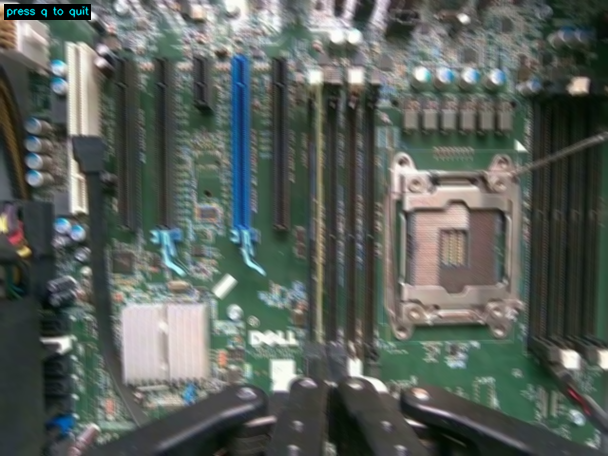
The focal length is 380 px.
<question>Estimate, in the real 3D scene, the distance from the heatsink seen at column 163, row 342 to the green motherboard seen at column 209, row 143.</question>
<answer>10.9 centimeters</answer>
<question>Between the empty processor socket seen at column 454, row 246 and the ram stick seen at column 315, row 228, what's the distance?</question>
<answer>7.7 centimeters</answer>
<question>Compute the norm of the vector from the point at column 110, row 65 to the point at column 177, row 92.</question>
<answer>3.6 centimeters</answer>
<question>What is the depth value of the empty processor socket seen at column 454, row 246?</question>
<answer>20.6 centimeters</answer>
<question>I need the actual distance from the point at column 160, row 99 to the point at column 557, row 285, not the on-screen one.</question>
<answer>23.9 centimeters</answer>
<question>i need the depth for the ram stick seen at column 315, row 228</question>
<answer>20.2 centimeters</answer>
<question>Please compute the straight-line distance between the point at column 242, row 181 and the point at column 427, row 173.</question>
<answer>9.9 centimeters</answer>
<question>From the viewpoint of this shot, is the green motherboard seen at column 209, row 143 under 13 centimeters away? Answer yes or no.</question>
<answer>No</answer>
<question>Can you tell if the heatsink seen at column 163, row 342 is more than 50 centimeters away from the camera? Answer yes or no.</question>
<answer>No</answer>
